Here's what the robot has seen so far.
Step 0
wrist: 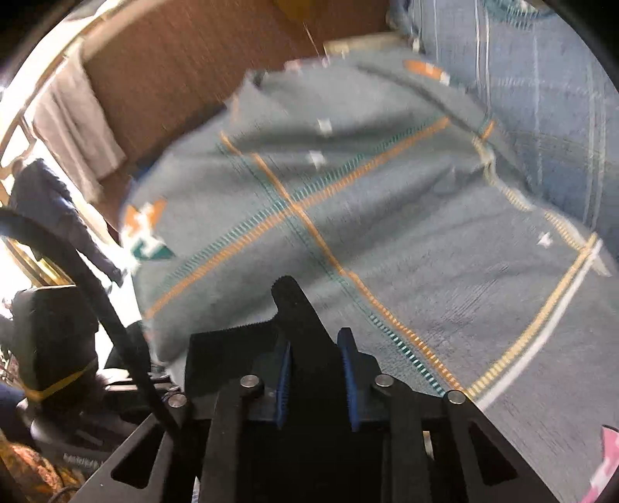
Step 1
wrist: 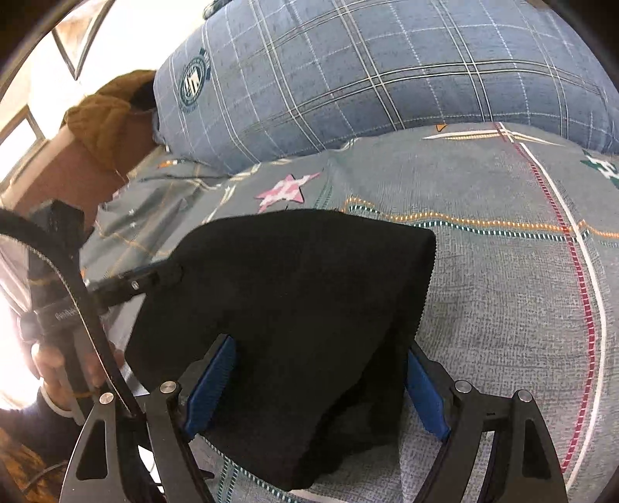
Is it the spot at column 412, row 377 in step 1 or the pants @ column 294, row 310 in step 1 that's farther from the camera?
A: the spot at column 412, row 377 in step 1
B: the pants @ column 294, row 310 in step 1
B
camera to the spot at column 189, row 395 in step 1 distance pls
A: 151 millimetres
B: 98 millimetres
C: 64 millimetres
C
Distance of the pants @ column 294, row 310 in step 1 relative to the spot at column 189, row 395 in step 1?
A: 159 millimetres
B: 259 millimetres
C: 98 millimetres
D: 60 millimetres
D
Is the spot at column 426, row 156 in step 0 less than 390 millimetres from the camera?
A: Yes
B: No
A
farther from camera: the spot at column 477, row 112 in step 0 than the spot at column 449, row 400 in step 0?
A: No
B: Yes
B
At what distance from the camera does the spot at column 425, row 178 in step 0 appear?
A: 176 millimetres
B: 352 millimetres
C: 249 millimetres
A
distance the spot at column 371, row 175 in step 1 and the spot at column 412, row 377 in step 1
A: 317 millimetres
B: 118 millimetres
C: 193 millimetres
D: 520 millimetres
C
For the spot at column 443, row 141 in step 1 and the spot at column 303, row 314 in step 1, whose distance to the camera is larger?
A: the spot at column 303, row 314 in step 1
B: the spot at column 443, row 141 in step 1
B
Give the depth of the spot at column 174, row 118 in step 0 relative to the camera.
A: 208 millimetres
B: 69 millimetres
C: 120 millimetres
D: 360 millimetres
D
